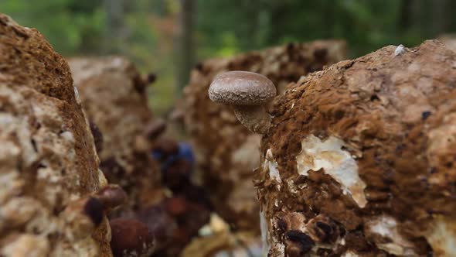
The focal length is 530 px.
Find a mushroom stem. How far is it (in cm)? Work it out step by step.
Location: (253, 118)
Endpoints: (233, 106), (268, 126)
Size in pixels = √((268 - 233)² + (126 - 106)²) = 40 px
Physical size ≈ 2.8 cm
Depth = focal length · physical size / size in pixels = 530 · 2.8 / 40 = 37.1 cm
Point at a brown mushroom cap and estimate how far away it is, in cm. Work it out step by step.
Location: (241, 88)
Endpoints: (209, 88), (276, 89)
Size in pixels = √((276 - 209)² + (89 - 88)²) = 67 px
Physical size ≈ 4.3 cm
Depth = focal length · physical size / size in pixels = 530 · 4.3 / 67 = 34.0 cm
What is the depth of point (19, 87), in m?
0.29
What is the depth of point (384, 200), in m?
0.29
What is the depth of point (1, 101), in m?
0.28
